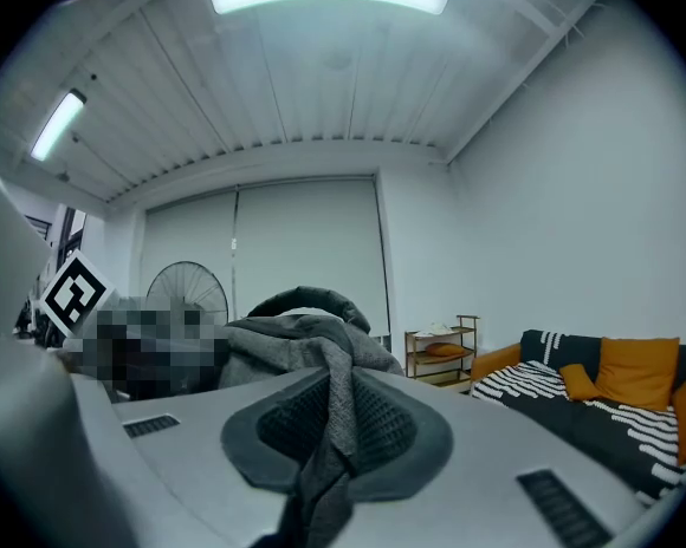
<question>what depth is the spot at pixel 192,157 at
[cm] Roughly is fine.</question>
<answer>approximately 192 cm</answer>
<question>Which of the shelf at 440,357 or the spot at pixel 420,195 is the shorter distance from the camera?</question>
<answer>the shelf at 440,357</answer>
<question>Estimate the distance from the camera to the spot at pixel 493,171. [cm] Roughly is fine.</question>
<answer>approximately 170 cm</answer>
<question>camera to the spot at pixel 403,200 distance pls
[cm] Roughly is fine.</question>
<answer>approximately 228 cm</answer>
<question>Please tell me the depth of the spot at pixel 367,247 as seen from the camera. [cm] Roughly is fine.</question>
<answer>approximately 238 cm</answer>
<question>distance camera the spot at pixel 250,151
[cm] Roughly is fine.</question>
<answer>approximately 208 cm</answer>
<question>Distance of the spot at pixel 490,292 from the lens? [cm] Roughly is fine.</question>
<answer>approximately 193 cm</answer>
